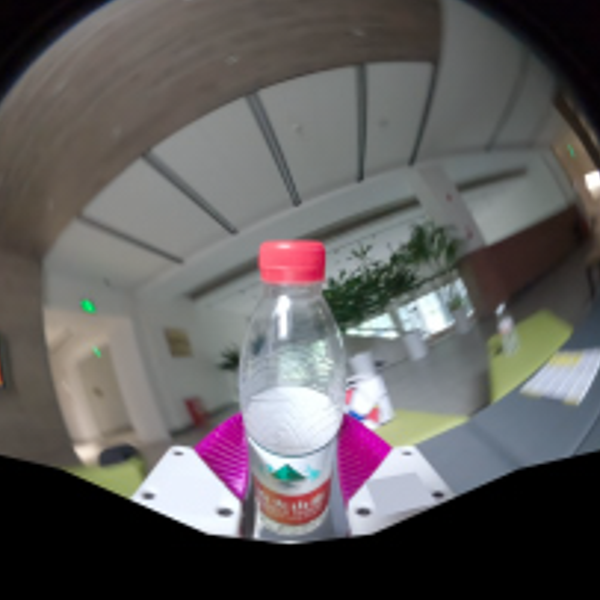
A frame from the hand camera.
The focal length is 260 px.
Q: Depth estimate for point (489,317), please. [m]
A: Depth: 3.65 m.
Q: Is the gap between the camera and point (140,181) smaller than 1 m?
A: no
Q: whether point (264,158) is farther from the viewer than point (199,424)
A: no
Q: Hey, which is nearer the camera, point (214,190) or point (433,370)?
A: Going with point (433,370).
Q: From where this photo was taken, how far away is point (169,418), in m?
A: The camera is 4.21 m from point (169,418).
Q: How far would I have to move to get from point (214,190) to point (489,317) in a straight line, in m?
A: Straight line: 4.87 m.
